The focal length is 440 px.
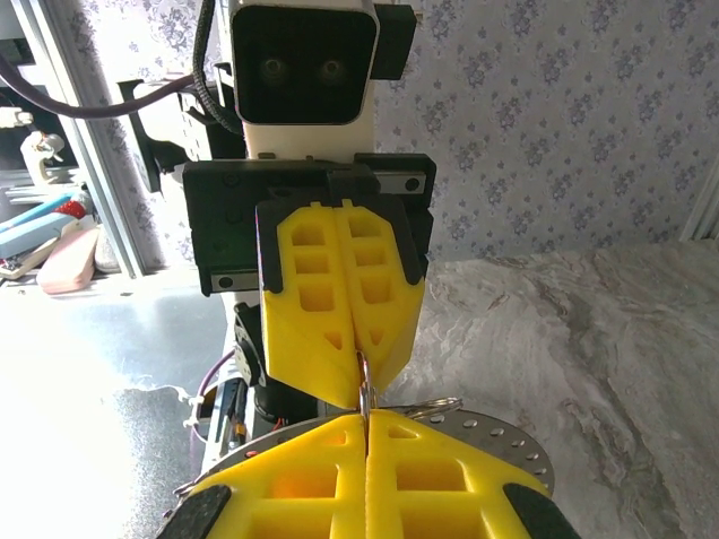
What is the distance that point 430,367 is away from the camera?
547mm

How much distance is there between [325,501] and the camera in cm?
6.0

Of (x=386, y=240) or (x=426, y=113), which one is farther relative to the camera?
(x=426, y=113)

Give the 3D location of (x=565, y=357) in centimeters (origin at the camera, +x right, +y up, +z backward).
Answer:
(26.1, -11.1, -55.5)

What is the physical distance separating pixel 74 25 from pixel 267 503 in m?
0.683

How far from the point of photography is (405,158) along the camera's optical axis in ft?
0.621

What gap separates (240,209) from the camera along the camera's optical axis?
168 millimetres

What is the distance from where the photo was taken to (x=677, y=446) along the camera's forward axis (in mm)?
449

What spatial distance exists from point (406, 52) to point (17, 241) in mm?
841

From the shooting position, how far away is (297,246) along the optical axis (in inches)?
5.53

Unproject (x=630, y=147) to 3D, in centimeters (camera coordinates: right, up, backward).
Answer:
(45.0, 20.3, -72.5)

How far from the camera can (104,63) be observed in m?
0.574

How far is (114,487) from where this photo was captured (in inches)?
16.99

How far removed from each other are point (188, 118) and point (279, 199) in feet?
0.580

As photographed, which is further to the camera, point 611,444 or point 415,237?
point 611,444

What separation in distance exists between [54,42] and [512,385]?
0.688 metres

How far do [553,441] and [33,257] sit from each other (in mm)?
835

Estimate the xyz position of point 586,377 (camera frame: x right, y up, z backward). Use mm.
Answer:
(272, -130, -526)

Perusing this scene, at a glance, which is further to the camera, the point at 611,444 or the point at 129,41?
the point at 129,41

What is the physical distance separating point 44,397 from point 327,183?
54.6 centimetres

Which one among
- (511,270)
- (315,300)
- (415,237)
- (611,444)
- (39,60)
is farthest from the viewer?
(511,270)

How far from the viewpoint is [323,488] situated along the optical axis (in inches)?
2.83

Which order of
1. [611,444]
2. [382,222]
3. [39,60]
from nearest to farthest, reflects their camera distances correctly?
[382,222] < [611,444] < [39,60]
